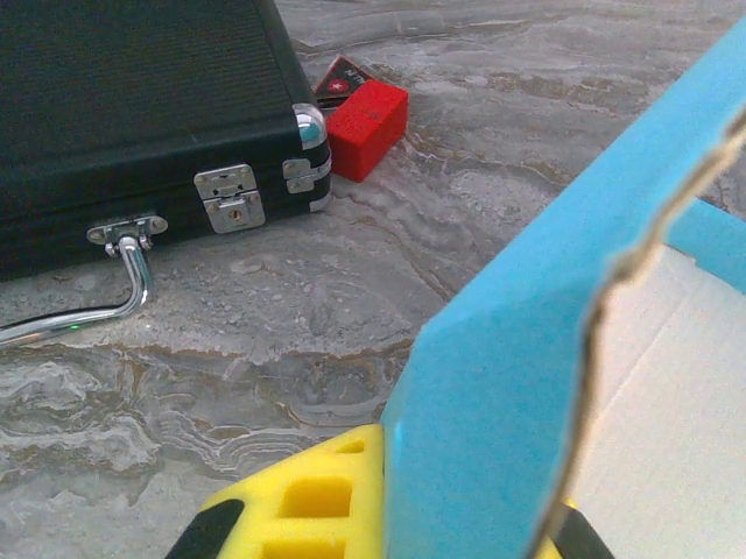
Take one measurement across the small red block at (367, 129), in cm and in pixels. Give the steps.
Real span ≈ 3.9 cm
Endpoints: (341, 106), (389, 148)
Apparent span = sqrt((389 - 341)^2 + (148 - 106)^2) = 64 px
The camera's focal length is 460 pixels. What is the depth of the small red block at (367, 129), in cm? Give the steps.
Depth = focal length * real span / apparent span = 460 * 3.9 / 64 = 28.0 cm
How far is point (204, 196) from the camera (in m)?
0.216
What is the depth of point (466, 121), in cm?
31.5
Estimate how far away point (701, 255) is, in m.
0.229
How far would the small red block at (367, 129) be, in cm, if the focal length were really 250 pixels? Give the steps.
Depth = focal length * real span / apparent span = 250 * 3.9 / 64 = 15.2 cm
